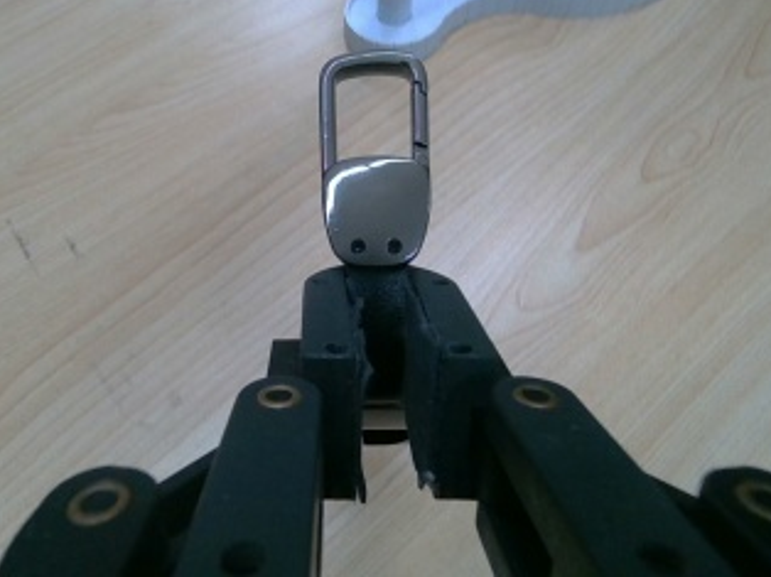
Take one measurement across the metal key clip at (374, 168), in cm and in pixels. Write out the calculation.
Physical size ~ 5.0 cm
Endpoints: (374, 52), (374, 263)
Size in the image = 263 - 52 = 211 px
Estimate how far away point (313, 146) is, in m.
0.288
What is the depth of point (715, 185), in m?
0.261
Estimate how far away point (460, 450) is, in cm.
8.1
